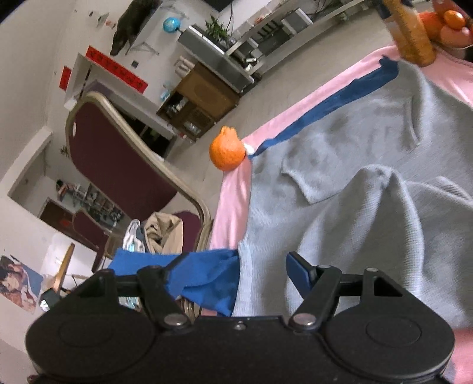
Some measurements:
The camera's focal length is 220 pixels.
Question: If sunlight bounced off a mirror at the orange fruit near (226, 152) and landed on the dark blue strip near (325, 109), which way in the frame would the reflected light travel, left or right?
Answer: right

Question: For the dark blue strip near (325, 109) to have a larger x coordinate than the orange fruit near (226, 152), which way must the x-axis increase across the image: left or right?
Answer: right

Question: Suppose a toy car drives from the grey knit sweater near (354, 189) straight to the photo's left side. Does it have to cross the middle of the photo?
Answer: yes

